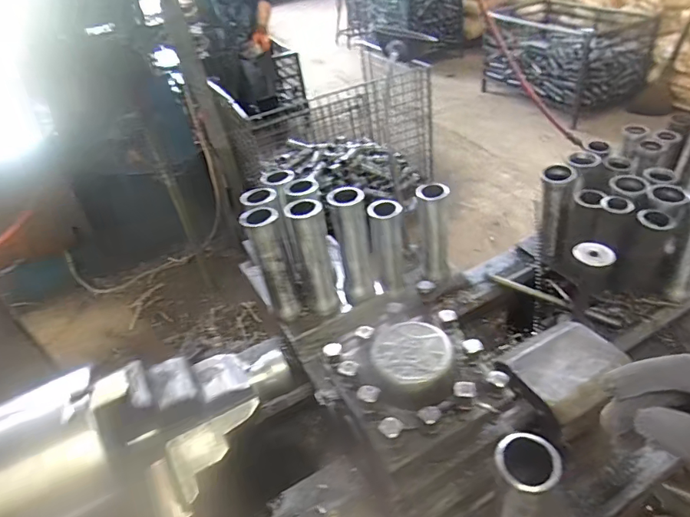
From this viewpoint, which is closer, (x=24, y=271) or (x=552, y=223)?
(x=552, y=223)

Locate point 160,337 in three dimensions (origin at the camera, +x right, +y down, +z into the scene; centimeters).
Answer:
(-83.6, 36.3, 214.5)

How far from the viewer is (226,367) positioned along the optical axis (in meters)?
0.56

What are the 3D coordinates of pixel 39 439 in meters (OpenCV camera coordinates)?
(-0.286, 0.170, 0.448)

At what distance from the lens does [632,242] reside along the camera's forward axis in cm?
72.8

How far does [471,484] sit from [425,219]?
0.42 meters

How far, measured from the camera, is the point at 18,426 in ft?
1.52

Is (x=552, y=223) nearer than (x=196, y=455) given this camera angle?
No

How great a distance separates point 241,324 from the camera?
2006 millimetres

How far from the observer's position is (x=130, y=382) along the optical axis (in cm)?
48.5

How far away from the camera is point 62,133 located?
2135 millimetres

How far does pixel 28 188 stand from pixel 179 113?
0.74 meters

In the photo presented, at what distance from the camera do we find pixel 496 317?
0.93 m

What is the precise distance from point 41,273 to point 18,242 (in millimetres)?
171

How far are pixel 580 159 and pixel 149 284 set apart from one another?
2.15 meters

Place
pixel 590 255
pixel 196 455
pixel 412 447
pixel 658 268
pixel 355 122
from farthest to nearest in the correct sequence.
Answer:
pixel 355 122, pixel 658 268, pixel 590 255, pixel 196 455, pixel 412 447

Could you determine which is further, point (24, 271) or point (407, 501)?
point (24, 271)

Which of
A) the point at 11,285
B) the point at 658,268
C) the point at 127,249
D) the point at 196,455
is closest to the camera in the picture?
the point at 196,455

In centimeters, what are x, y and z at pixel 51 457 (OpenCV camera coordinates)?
(-27.1, 18.5, 44.2)

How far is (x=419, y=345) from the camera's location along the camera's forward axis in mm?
471

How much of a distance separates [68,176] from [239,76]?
1.03 m

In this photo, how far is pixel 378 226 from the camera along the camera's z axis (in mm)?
741

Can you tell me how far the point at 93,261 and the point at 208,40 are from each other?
128.7cm
